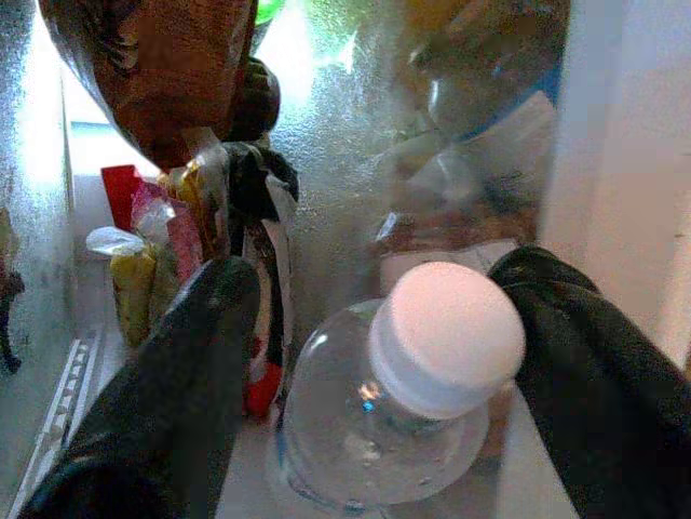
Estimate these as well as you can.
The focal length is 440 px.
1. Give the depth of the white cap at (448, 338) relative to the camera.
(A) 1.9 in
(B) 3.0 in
B
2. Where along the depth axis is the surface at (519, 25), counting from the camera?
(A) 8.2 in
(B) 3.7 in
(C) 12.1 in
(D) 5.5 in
A
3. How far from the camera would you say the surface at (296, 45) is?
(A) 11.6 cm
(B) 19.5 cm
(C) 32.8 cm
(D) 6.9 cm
C
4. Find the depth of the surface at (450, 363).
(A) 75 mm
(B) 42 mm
A
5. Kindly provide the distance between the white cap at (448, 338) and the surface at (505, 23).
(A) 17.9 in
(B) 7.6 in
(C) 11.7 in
B
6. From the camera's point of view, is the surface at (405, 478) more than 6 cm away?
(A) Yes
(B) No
A
